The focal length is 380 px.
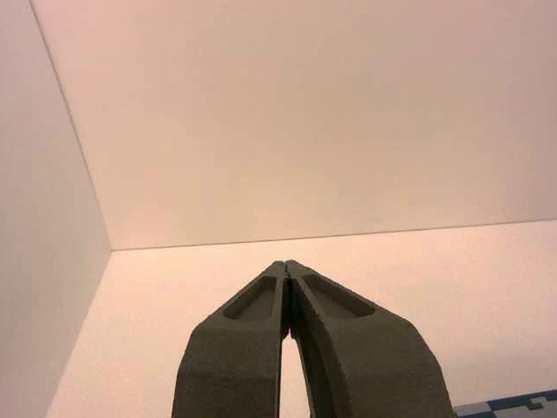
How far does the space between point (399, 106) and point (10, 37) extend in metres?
0.544

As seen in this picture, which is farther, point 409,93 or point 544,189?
point 544,189

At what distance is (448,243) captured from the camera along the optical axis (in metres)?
0.720

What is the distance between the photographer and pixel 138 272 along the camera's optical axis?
26.56 inches

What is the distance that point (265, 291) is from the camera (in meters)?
0.108

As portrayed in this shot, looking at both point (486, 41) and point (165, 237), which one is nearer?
point (486, 41)

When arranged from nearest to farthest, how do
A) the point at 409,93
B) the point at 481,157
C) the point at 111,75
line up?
the point at 111,75 → the point at 409,93 → the point at 481,157

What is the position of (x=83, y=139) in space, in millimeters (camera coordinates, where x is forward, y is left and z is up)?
(590, 314, 111)

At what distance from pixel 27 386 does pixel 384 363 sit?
524 millimetres

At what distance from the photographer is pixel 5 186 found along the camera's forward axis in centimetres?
41.7

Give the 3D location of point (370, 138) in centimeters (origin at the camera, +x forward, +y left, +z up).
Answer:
(63.4, -15.2, 11.8)

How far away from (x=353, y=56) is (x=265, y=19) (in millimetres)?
139

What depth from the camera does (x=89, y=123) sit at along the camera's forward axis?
1.892ft

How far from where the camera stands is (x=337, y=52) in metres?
0.551

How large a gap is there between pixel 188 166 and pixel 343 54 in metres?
0.302

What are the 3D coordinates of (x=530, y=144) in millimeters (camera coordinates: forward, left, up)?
(668, -435, 112)

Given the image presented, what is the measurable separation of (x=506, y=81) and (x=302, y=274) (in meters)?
0.630

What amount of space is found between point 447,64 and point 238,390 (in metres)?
0.623

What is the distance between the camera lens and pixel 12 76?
0.436 m

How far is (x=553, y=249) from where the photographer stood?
699 mm

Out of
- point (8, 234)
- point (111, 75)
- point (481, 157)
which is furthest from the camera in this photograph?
point (481, 157)

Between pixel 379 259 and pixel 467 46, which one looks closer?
pixel 467 46

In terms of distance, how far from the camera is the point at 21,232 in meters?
0.442
